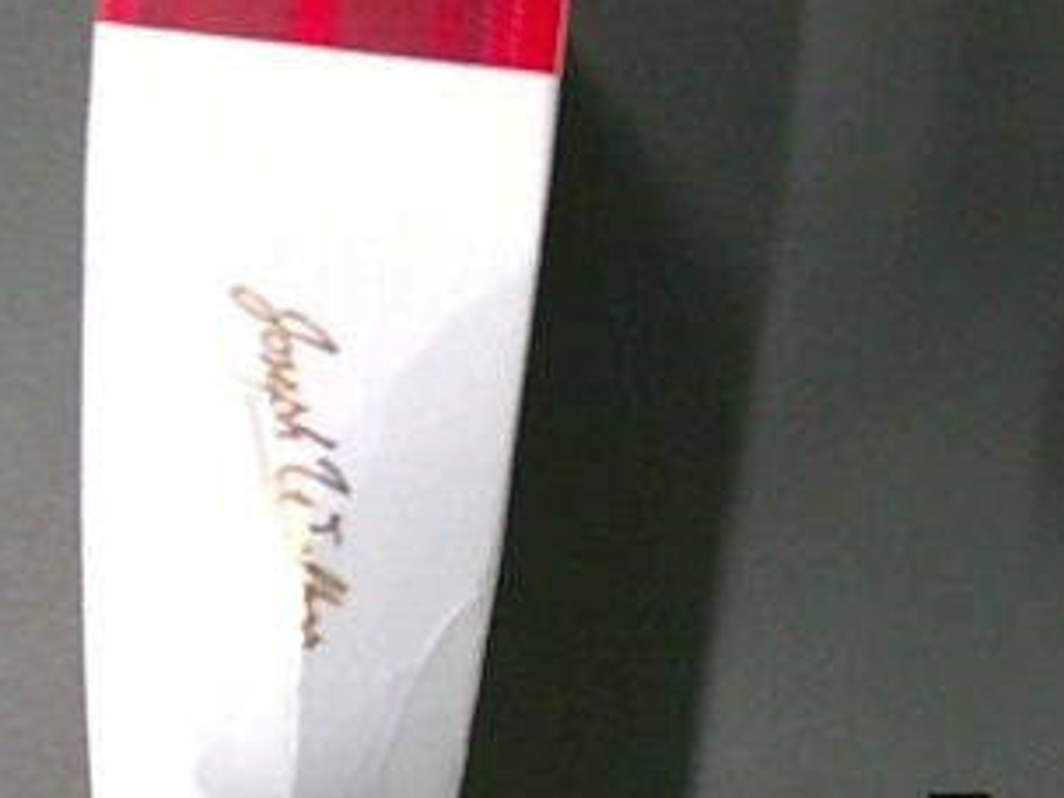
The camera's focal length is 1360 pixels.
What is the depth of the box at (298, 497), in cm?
12.1
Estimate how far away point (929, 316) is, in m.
0.20
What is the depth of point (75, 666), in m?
0.20
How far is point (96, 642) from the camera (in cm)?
12.5
